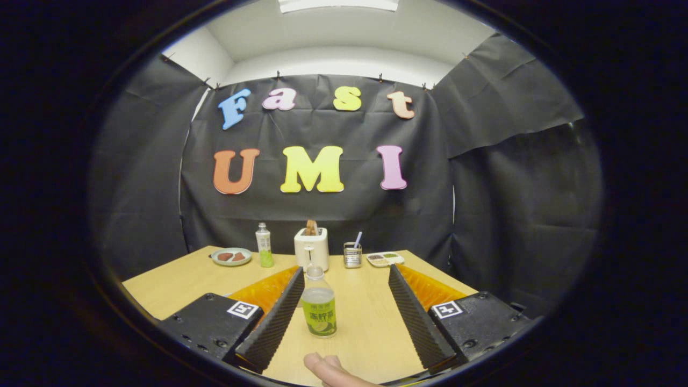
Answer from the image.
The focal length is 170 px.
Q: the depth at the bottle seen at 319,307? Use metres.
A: 0.199 m
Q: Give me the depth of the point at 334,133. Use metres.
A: 0.968 m
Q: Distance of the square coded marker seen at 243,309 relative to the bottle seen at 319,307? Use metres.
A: 0.187 m
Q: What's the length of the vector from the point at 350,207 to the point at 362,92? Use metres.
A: 0.934 m
